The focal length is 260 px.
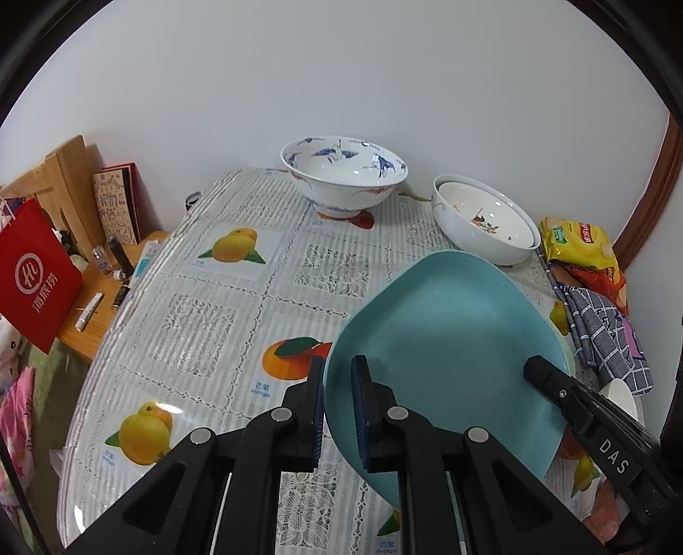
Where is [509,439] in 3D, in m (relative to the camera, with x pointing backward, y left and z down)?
(-0.113, -0.101, 0.084)

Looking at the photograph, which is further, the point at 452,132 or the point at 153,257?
the point at 452,132

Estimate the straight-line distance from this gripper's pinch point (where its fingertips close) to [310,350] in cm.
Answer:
10.9

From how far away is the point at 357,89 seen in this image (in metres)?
0.326

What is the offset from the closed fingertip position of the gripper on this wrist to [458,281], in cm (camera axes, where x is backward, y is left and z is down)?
(-2.9, -8.0, -4.5)

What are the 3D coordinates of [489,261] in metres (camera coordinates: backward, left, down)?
(-0.323, -0.214, -0.050)

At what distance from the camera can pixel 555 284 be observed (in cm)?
34.7

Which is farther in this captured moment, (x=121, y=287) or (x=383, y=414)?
(x=121, y=287)

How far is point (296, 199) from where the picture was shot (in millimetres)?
386

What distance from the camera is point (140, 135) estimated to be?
1.253 ft

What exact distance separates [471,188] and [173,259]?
0.484 meters

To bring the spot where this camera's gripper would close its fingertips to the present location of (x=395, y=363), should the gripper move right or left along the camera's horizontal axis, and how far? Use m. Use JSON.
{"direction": "right", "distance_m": 0.032}

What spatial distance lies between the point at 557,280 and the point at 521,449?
39.9 centimetres

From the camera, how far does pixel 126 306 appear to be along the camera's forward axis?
0.231 metres

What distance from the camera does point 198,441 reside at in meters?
0.061

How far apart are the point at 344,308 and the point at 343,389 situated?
15.5 centimetres

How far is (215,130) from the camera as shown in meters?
0.392

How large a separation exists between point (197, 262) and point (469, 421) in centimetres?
31.2

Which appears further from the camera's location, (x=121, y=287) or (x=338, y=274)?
(x=121, y=287)

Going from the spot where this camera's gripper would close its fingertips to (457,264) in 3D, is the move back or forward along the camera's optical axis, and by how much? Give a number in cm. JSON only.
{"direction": "forward", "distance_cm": 2.5}

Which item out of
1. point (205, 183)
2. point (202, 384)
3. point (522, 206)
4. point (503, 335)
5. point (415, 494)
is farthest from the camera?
point (205, 183)

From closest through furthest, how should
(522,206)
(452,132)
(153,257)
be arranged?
(153,257) → (452,132) → (522,206)

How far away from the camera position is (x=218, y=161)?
44.1 centimetres

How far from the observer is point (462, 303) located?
15.7cm

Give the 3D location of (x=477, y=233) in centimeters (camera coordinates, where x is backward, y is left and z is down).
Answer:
(-29.3, -17.7, -8.0)

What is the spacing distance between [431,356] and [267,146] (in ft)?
1.489

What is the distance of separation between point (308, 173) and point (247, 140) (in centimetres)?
15.7
